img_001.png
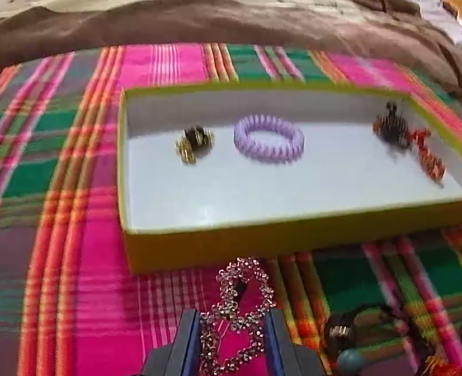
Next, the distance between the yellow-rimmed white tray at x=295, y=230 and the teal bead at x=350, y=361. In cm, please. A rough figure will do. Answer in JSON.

{"answer_cm": 7}

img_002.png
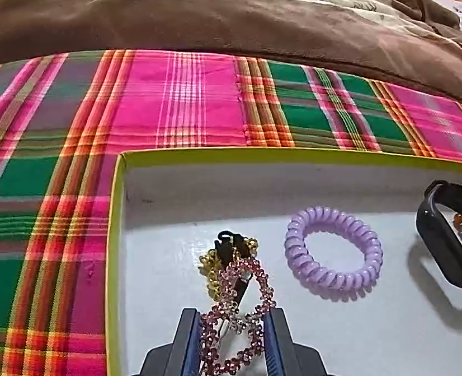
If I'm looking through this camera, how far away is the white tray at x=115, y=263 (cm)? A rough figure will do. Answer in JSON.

{"answer_cm": 12}

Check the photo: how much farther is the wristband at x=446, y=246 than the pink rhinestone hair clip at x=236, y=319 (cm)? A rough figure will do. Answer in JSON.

{"answer_cm": 3}

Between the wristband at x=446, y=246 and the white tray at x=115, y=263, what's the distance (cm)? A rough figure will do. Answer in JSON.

{"answer_cm": 16}

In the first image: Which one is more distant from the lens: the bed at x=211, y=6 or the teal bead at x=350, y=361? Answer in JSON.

{"answer": "bed"}

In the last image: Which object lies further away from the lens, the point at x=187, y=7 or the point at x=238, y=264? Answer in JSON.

{"answer": "point at x=187, y=7"}

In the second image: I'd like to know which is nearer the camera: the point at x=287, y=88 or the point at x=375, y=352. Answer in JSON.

{"answer": "point at x=375, y=352"}

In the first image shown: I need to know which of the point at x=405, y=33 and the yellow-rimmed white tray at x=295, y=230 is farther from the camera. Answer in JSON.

{"answer": "point at x=405, y=33"}

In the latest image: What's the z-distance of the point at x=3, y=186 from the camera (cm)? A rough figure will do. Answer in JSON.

{"answer_cm": 17}

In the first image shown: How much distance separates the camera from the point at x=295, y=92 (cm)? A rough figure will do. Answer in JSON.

{"answer_cm": 29}

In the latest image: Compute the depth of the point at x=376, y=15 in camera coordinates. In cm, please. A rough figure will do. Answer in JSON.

{"answer_cm": 86}

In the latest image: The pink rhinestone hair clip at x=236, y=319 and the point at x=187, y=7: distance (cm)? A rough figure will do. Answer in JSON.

{"answer_cm": 62}

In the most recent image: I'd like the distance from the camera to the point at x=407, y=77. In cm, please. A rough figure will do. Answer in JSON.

{"answer_cm": 66}

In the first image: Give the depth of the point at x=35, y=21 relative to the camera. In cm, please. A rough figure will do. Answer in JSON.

{"answer_cm": 63}

